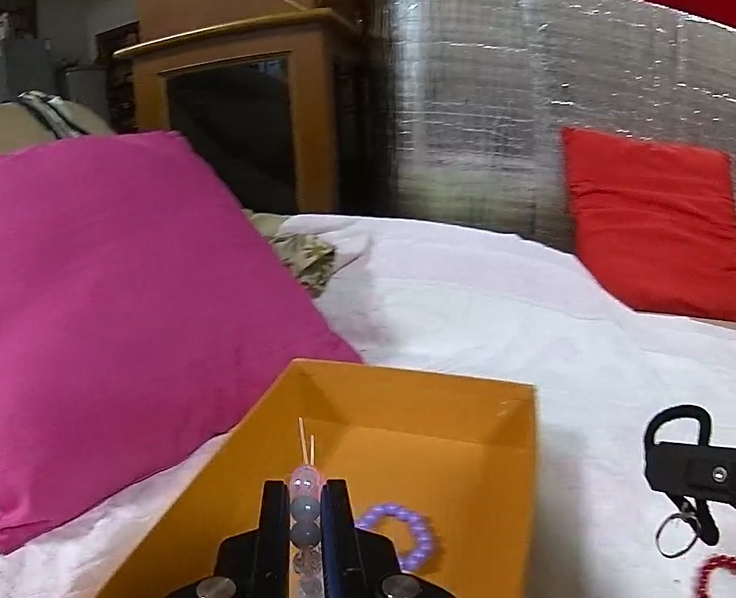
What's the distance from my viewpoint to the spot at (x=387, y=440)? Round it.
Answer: 39 centimeters
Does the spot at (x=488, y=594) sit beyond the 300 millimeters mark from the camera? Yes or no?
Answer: No
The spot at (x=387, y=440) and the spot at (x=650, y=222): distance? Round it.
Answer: 73 centimeters
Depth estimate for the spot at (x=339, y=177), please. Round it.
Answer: 95 centimeters
